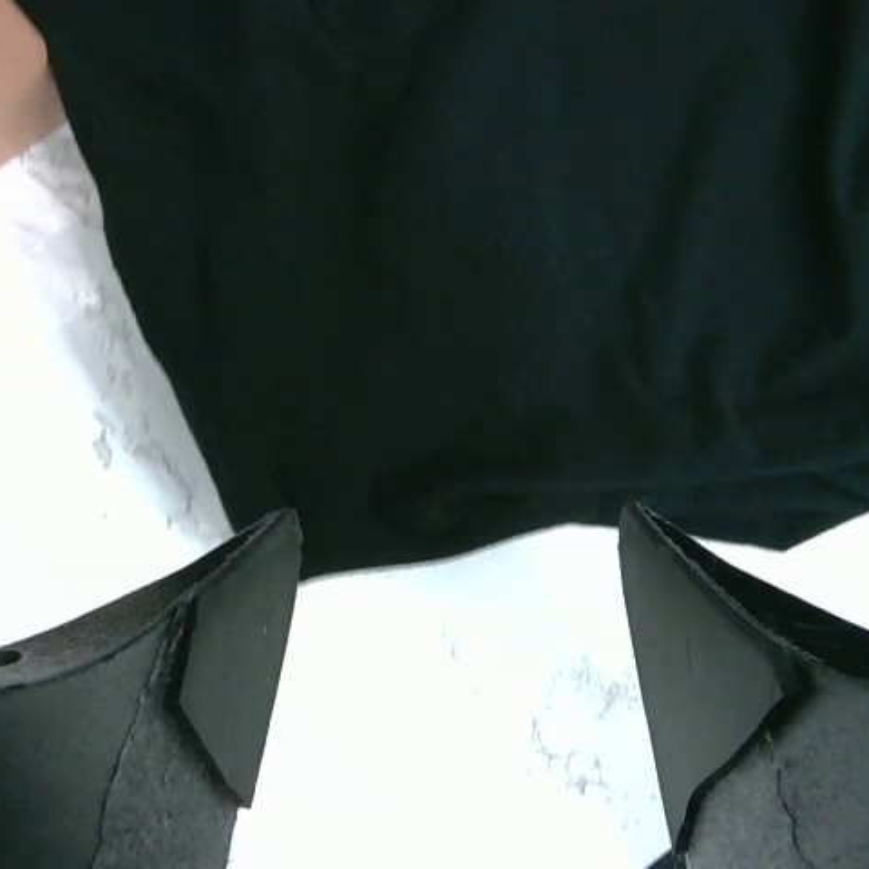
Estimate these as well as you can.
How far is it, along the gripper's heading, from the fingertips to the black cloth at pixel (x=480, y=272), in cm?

Around 12.3 centimetres to go.

